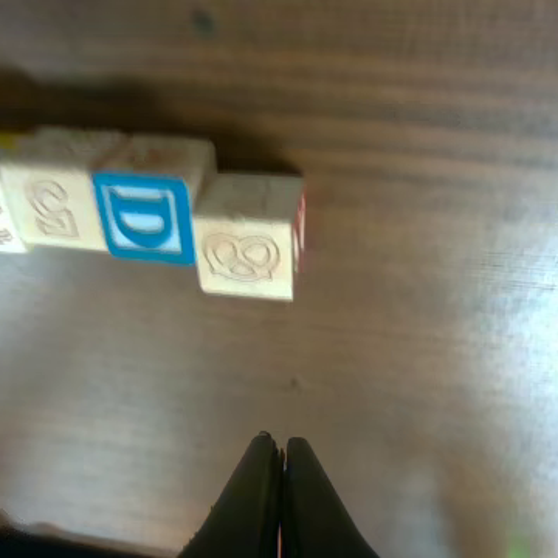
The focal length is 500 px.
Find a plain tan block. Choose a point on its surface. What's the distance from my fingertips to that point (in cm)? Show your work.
Where the fingertips would meet: pixel (276, 462), depth ≈ 9.5 cm
Plain tan block: pixel (45, 172), depth ≈ 14.8 cm
Ahead = object depth − fingertip depth = 14.8 − 9.5 = 5.3 cm
Right of the fingertips ≈ -6.8 cm
Down from the fingertips ≈ -6.6 cm
Distance = √(ahead² + right² + down²) = √(5.3² + (-6.8)² + (-6.6)²) = 10.9 cm
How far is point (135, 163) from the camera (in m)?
0.150
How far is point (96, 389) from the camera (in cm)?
25.8
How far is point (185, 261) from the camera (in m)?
0.158
